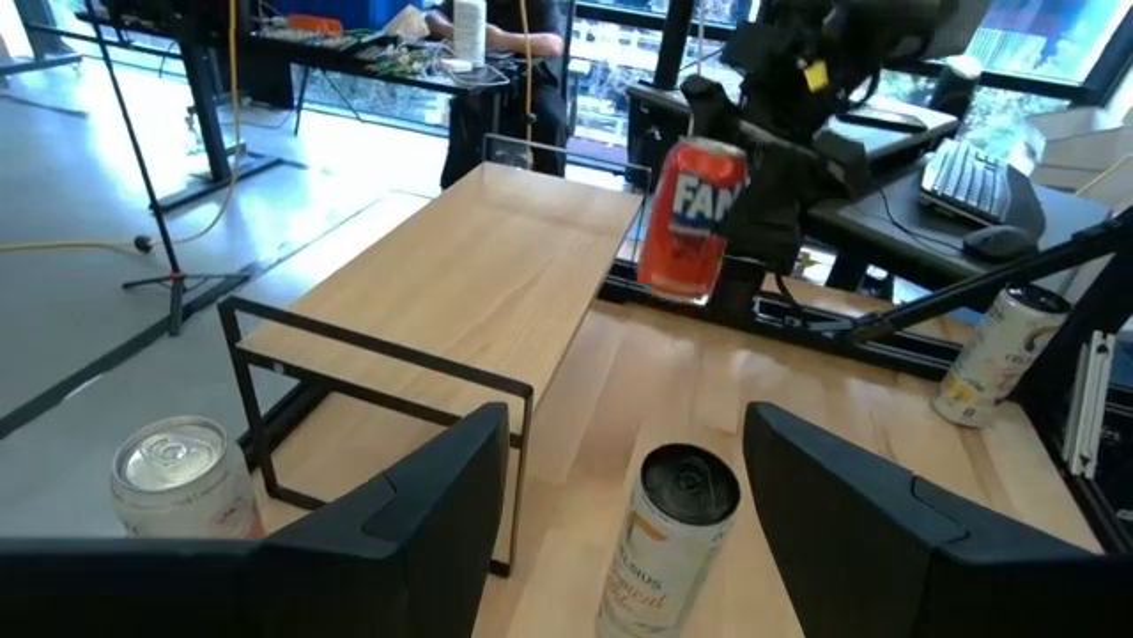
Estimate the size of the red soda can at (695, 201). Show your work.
Real size ≈ 12.5 cm
Endpoints: (667, 297), (714, 141)
Size in pixels = √((714 - 667)² + (297 - 141)²) = 163 px
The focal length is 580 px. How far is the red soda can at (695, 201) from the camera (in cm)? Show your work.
Distance = focal length × real size / size in pixels = 580 × 12.5 / 163 = 44.5 cm
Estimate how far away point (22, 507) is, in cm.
129.3
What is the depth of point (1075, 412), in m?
0.601
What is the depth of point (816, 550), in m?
0.079
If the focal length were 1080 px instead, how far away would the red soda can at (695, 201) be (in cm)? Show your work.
Distance = focal length × real size / size in pixels = 1080 × 12.5 / 163 = 82.8 cm
